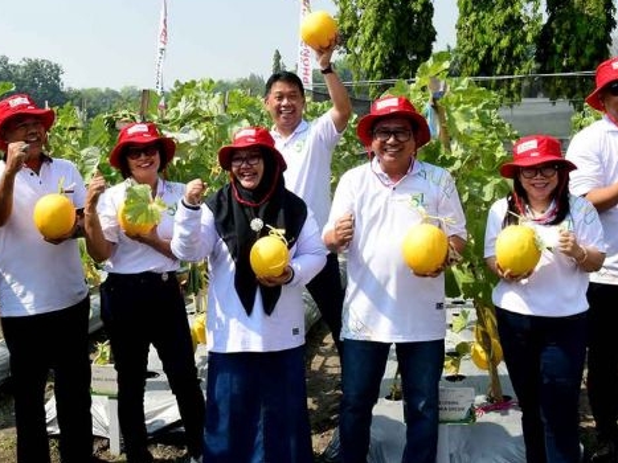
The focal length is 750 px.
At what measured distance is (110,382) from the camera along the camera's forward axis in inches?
176

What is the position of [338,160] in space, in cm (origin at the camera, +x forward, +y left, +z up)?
(775, -30, 73)

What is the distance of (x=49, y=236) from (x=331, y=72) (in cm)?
168

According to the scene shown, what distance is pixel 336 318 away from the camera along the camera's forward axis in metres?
4.35

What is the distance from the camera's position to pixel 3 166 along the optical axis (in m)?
3.68

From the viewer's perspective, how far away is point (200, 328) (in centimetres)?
598

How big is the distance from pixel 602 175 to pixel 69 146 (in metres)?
3.95

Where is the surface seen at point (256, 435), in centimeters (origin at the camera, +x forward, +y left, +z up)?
(357, 25, -97)

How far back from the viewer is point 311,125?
4.32 metres

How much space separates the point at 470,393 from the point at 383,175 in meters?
1.15

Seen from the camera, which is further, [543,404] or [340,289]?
[340,289]

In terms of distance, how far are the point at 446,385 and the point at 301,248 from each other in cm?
105

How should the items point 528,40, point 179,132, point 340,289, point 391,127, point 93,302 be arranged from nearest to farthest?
point 391,127
point 340,289
point 179,132
point 93,302
point 528,40

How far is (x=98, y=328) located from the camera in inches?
308

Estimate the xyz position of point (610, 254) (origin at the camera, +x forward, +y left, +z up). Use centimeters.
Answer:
(397, -156, -12)

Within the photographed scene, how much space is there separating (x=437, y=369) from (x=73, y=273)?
1905 millimetres

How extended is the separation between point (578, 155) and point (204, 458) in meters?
2.44

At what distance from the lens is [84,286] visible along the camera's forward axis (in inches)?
157

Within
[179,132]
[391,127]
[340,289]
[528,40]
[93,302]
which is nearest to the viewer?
[391,127]

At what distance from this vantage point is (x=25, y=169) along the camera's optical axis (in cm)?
380

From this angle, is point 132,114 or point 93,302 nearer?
point 132,114

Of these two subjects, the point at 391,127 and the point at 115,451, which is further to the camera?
the point at 115,451

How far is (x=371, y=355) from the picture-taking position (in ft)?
11.5
